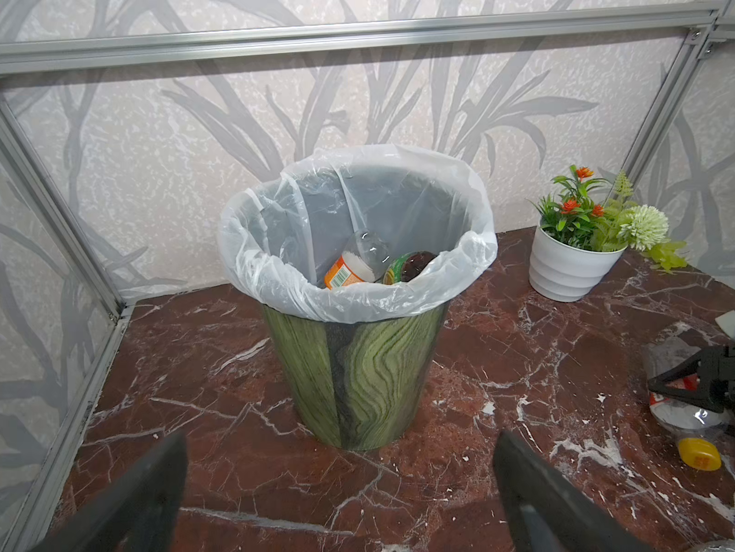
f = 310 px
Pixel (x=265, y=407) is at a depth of 16.7 inches.
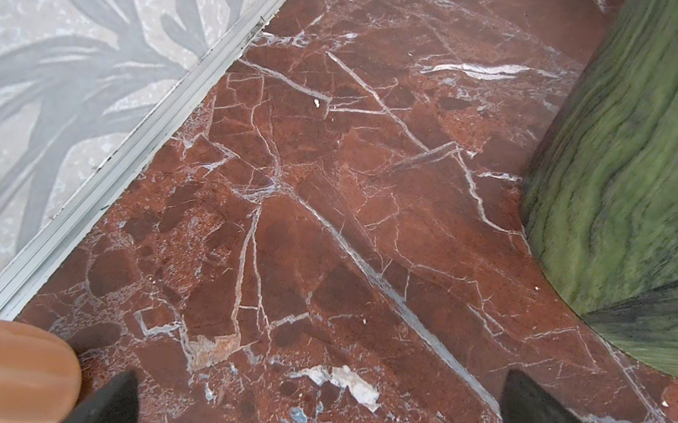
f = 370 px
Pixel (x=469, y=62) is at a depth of 13.7 inches.
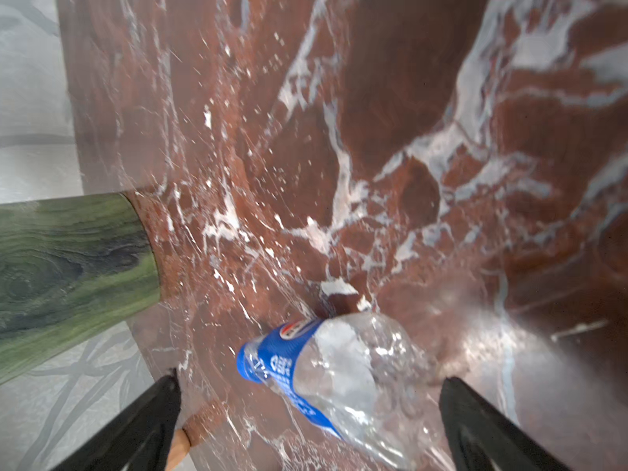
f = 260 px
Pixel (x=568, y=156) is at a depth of 3.4 inches.
